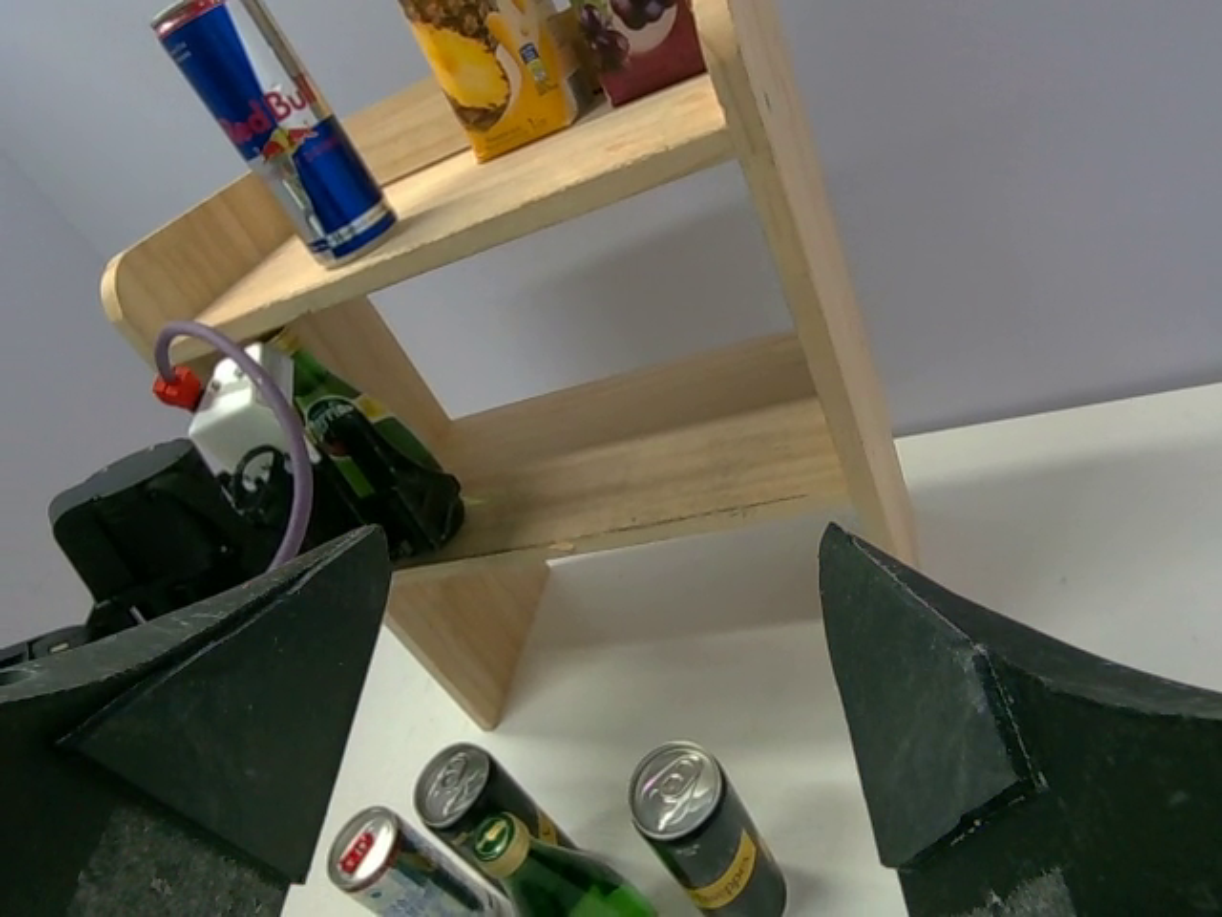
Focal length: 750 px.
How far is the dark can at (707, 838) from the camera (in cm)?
41.8
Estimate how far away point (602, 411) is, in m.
0.61
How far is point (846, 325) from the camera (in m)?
0.44
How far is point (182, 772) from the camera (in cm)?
8.3
